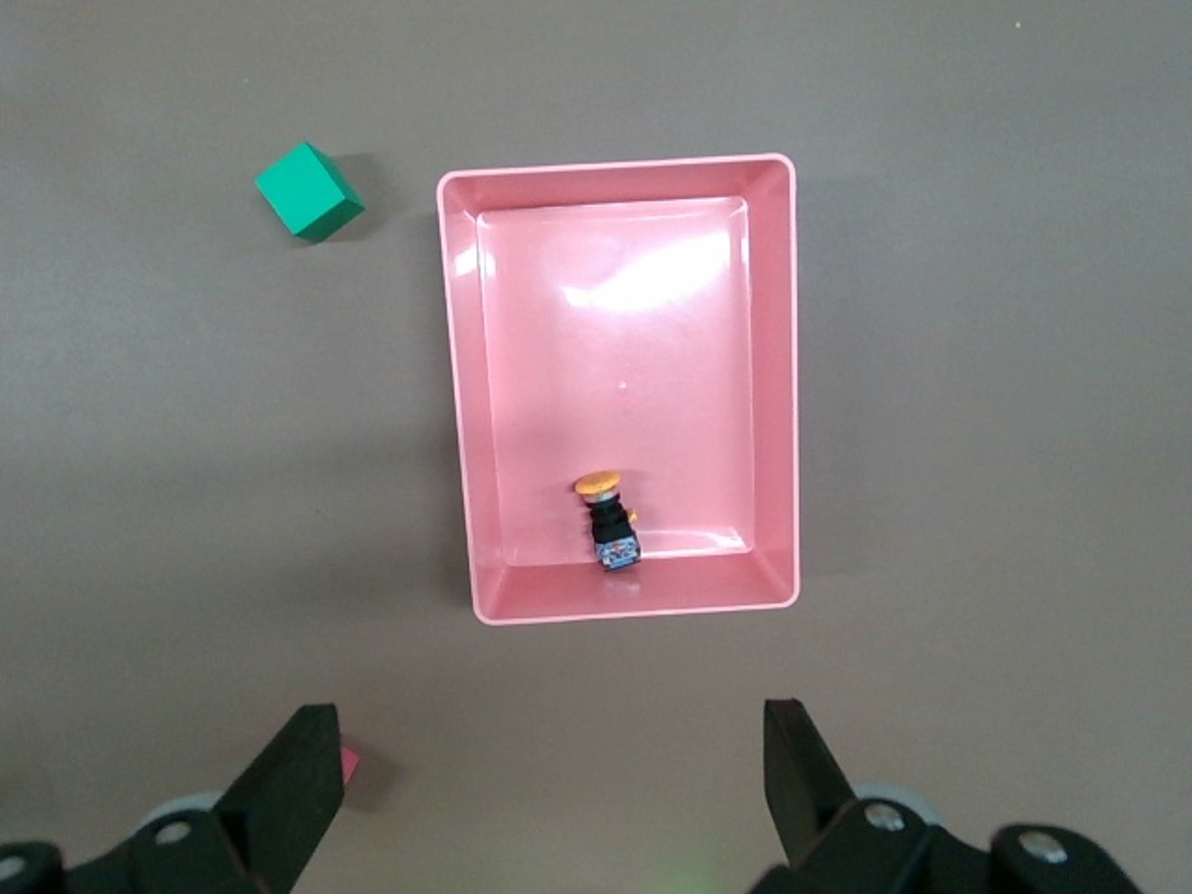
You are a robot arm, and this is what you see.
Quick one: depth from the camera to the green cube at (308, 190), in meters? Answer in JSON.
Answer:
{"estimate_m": 0.523}
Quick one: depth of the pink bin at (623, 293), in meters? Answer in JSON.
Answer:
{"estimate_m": 0.587}
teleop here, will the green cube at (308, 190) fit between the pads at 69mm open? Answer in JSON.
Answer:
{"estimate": true}
